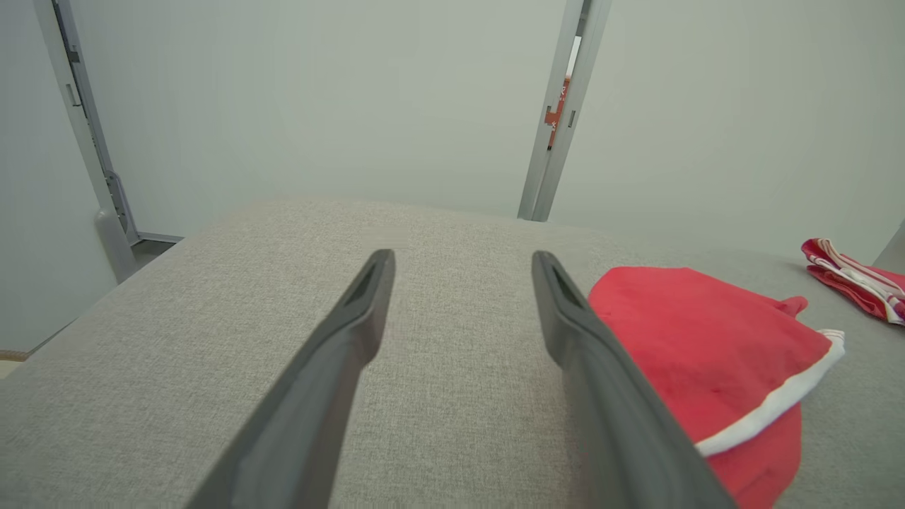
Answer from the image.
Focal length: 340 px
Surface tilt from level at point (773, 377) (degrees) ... 39
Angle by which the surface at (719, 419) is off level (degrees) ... 22
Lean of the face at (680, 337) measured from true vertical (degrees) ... 72
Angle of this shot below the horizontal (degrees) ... 33
